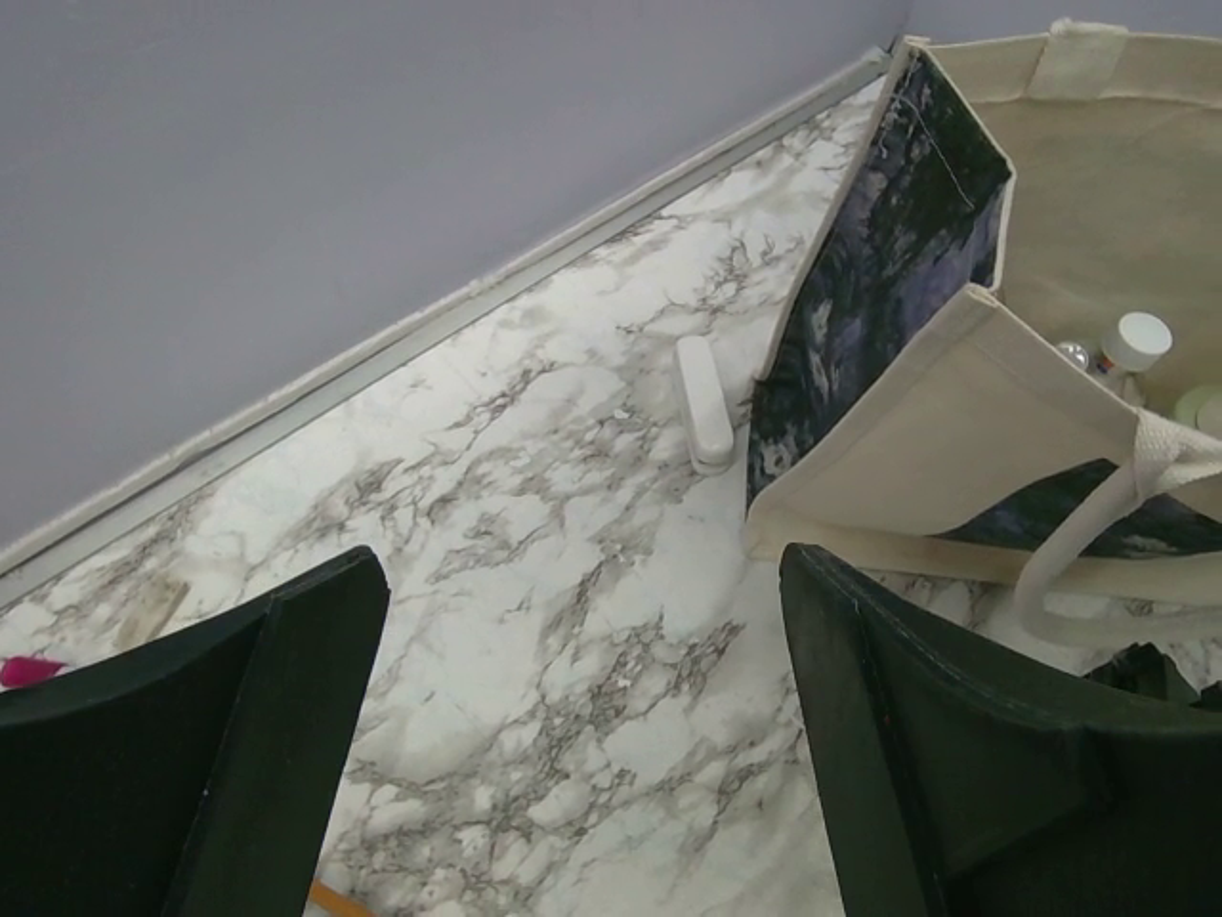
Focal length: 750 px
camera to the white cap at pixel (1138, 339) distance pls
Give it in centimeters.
42.3 centimeters
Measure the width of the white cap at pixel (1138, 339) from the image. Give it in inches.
1.3 inches
